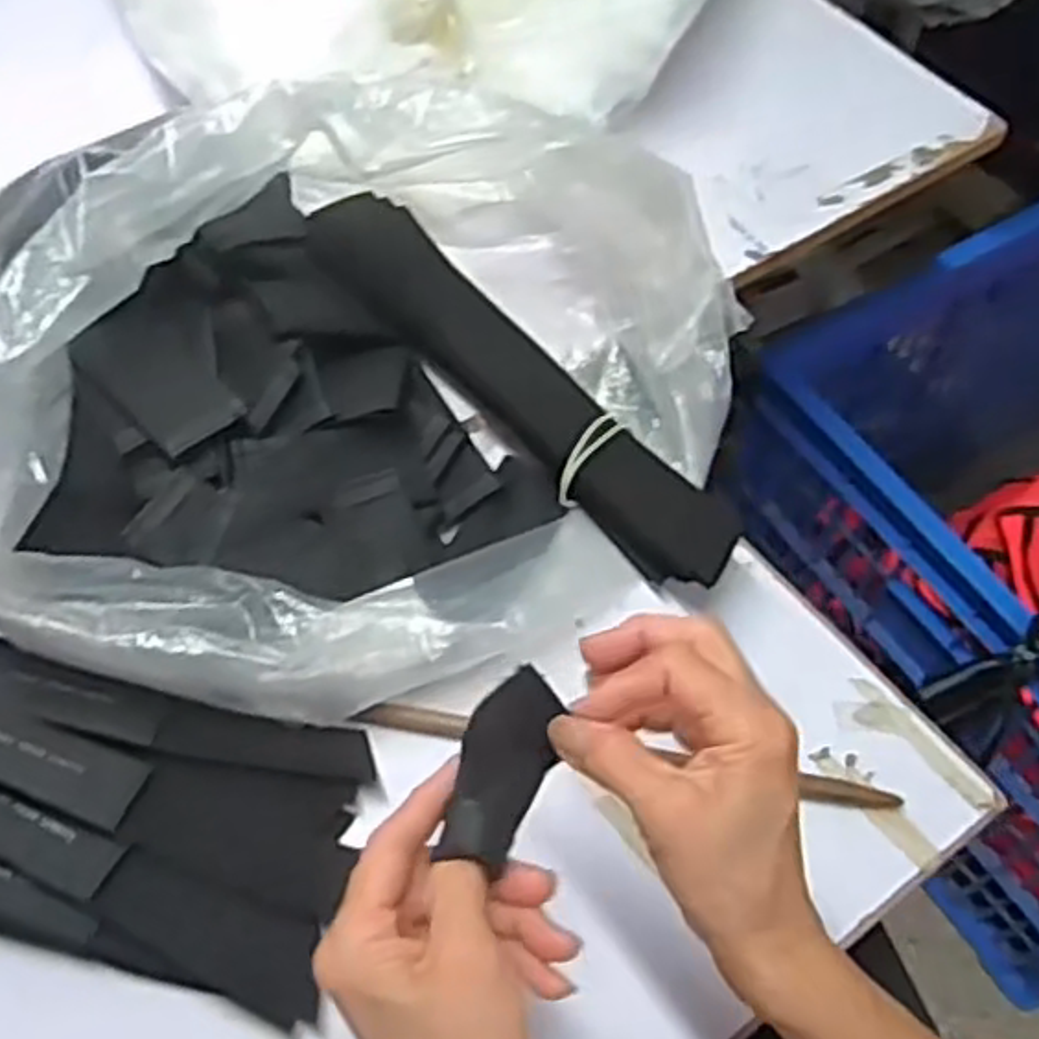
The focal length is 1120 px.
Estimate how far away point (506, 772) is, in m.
0.40
